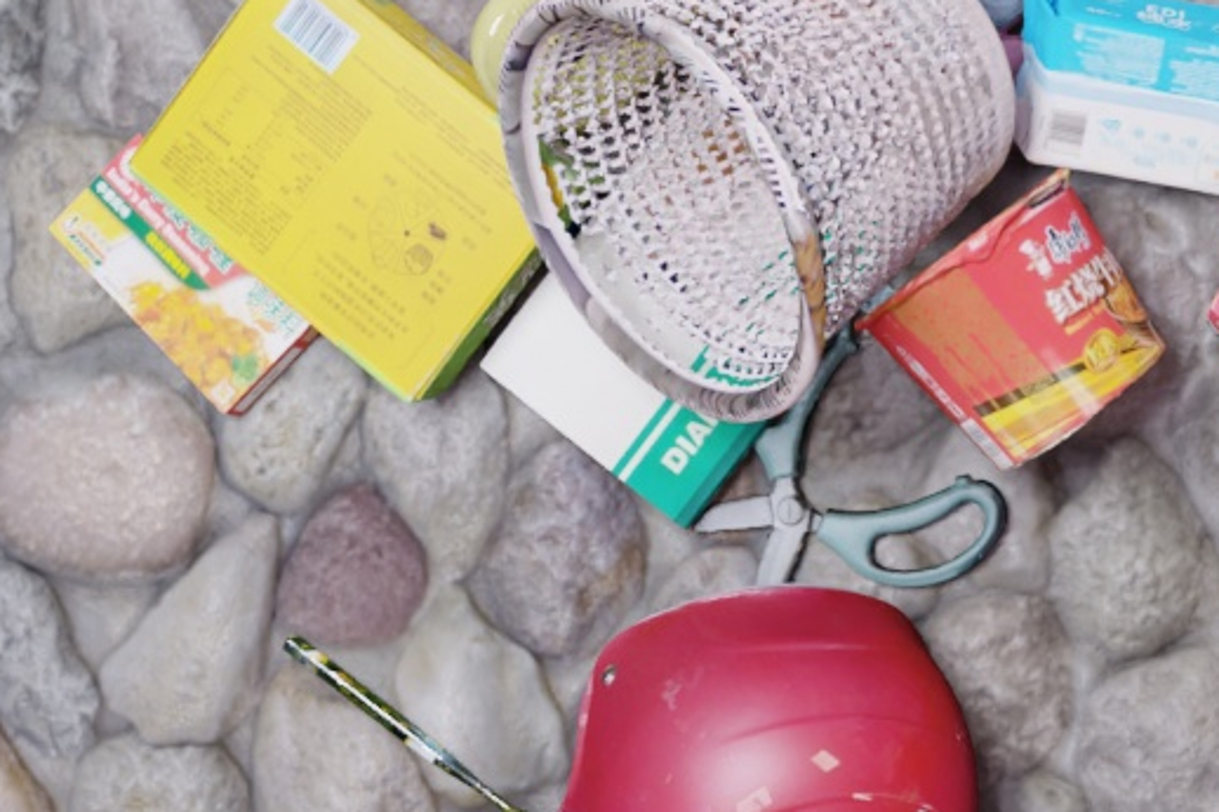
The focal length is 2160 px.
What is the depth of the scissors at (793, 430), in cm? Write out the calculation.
Edge pixels: (768, 425), (951, 582)
Actual span parallel to the image plane ≈ 13.0 cm
Span in the image = sqrt((951 - 768)^2 + (582 - 425)^2) = 241 px
Depth = focal length * actual span / span in the image = 2160 * 13.0 / 241 = 116.5 cm
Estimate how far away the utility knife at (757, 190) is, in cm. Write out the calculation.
Edge pixels: (649, 86), (907, 261)
Actual span parallel to the image plane ≈ 17.3 cm
Span in the image = sqrt((907 - 649)^2 + (261 - 86)^2) = 312 px
Depth = focal length * actual span / span in the image = 2160 * 17.3 / 312 = 119.8 cm
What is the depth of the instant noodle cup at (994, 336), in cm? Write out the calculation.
Edge pixels: (935, 401), (1117, 260)
Actual span parallel to the image plane ≈ 11.9 cm
Span in the image = sqrt((1117 - 935)^2 + (401 - 260)^2) = 230 px
Depth = focal length * actual span / span in the image = 2160 * 11.9 / 230 = 111.8 cm
